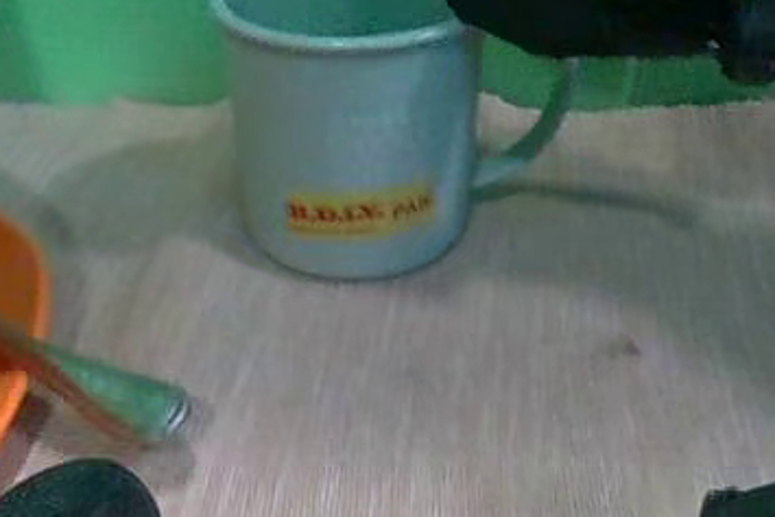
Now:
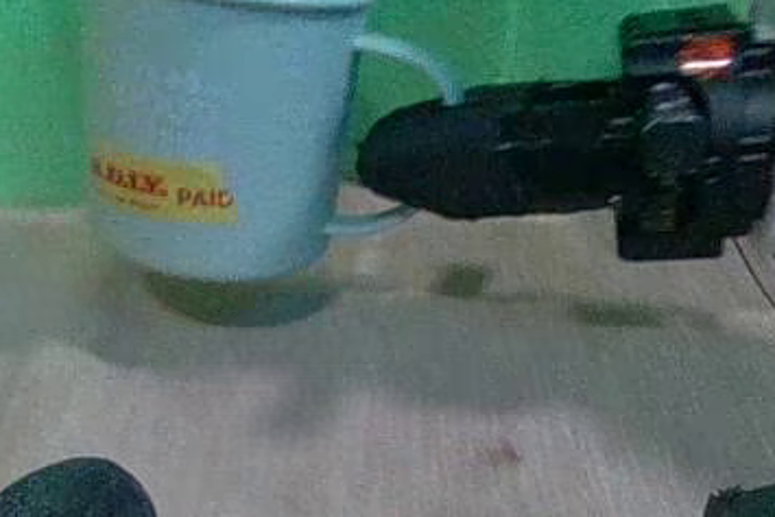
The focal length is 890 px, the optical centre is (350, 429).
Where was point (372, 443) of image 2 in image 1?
[493, 330]
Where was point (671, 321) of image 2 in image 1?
out of view
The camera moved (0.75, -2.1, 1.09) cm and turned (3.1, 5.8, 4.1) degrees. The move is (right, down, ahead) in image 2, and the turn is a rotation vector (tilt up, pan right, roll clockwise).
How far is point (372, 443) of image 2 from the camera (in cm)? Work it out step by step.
Same point in image 1: (493, 330)
Lens distortion: small
Corrected for the turn = (493, 330) rotated by (-3.1, -5.8, -4.1) degrees = (396, 373)
Shift in y = 373 − 443 = -70 px
Pixels from centre = 373 − 429 = -56 px
Depth = (focal length × move down − pixels from centre × move ahead) ÷ shift = (890 × (-2.1) − (-56) × 1.09) ÷ (-70) = (-1869 − (-61.04)) ÷ (-70) = -1807.96 ÷ (-70) = 25.8 cm
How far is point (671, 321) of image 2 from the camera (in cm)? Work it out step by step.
Same point in image 1: out of view, so can't triangulate
Estimated depth ≈ 29.3 cm
